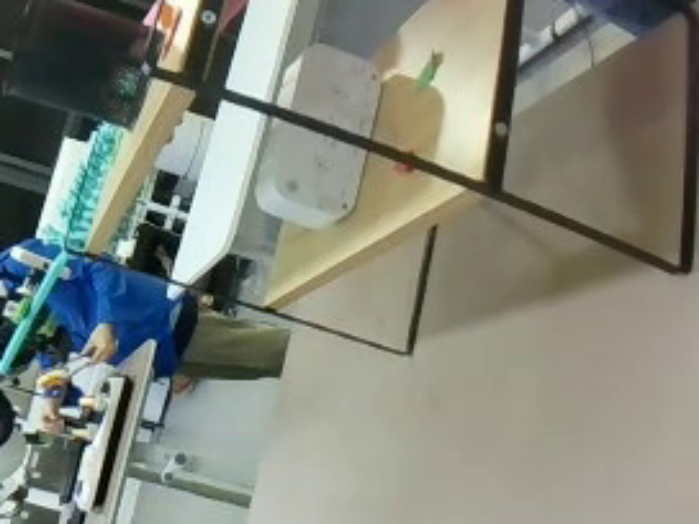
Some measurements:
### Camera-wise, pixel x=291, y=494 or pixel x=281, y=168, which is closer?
pixel x=281, y=168

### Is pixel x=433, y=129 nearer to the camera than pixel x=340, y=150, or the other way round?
pixel x=433, y=129

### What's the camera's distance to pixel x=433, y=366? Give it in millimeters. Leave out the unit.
879

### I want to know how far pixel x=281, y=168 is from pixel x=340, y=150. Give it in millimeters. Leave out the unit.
46

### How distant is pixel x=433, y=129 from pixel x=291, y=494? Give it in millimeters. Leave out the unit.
641

